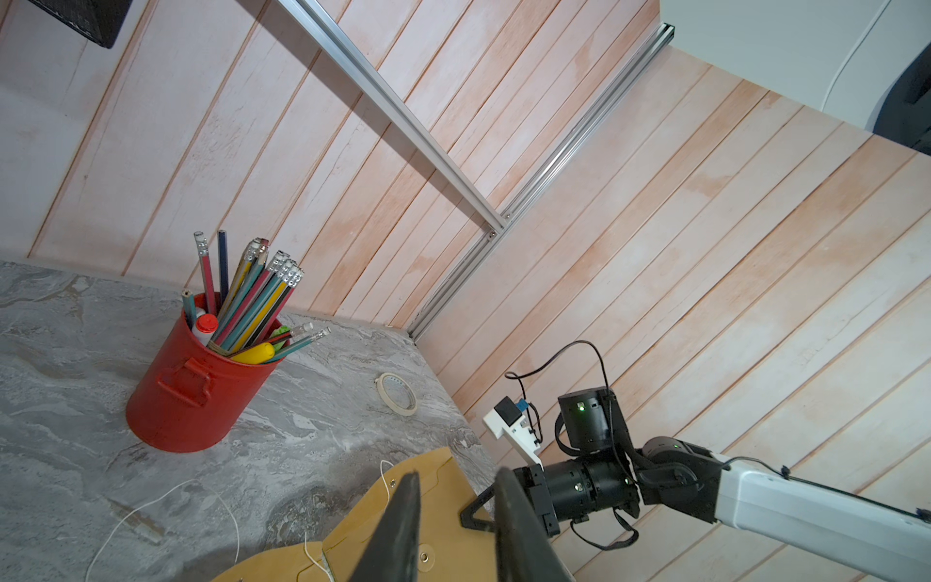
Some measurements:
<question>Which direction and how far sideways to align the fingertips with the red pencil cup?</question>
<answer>Left 22.4 centimeters.</answer>
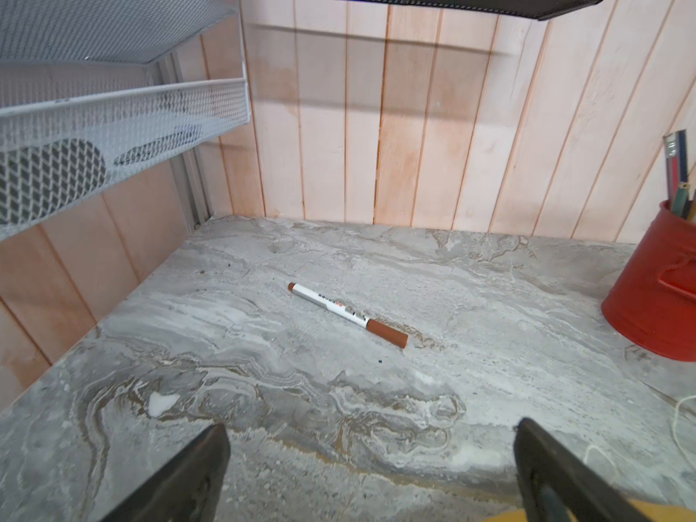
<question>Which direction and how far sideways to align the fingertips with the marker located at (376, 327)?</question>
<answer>Right 0.5 centimeters.</answer>
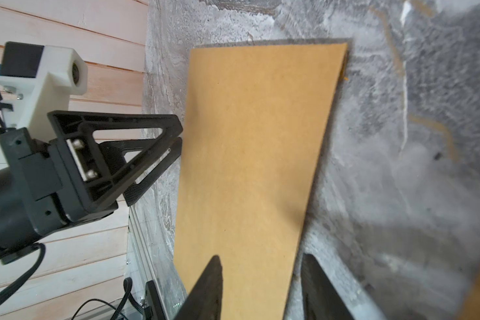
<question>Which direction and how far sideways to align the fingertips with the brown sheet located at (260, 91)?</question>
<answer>Left 0.4 centimeters.</answer>
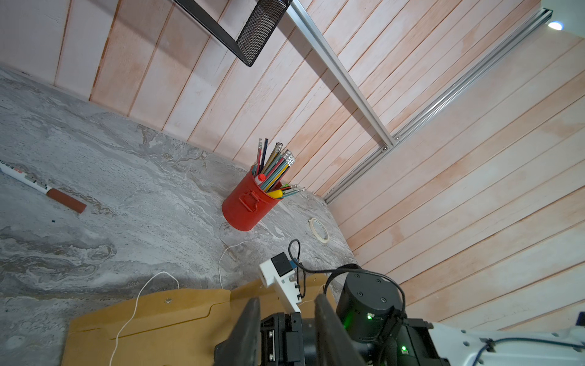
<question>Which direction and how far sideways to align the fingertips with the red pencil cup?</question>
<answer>Left 8.0 centimeters.</answer>
